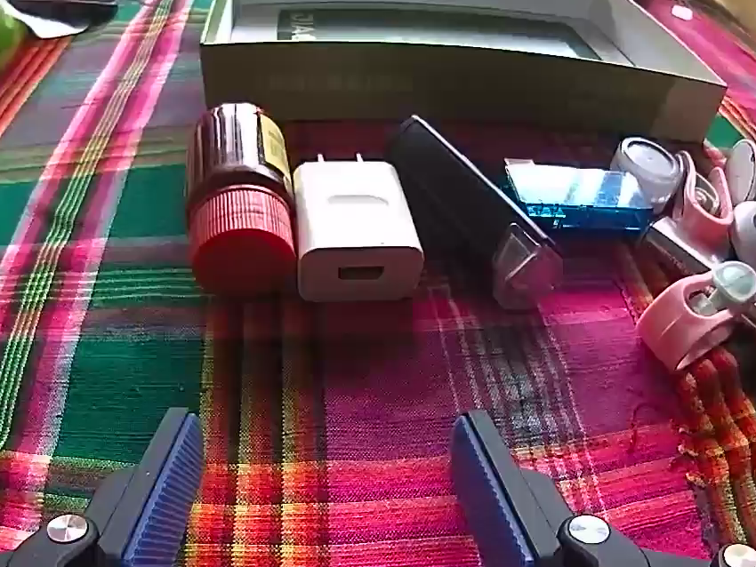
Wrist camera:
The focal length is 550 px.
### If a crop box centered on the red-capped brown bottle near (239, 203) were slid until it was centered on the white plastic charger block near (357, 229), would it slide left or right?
right

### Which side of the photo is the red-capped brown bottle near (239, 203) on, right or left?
left

